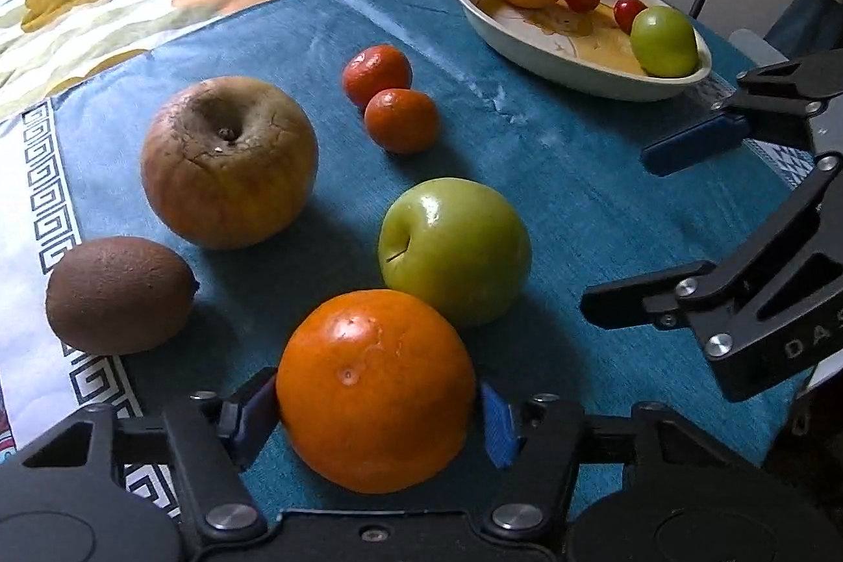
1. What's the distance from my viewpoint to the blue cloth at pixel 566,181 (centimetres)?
23.3 cm
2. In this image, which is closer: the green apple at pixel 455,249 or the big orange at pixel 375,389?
the big orange
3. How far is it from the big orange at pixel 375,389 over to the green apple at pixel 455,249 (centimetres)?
5.7 cm
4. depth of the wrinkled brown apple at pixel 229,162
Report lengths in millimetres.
163 mm
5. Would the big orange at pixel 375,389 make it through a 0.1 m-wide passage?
yes
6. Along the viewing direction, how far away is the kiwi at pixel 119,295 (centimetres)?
15.9 cm
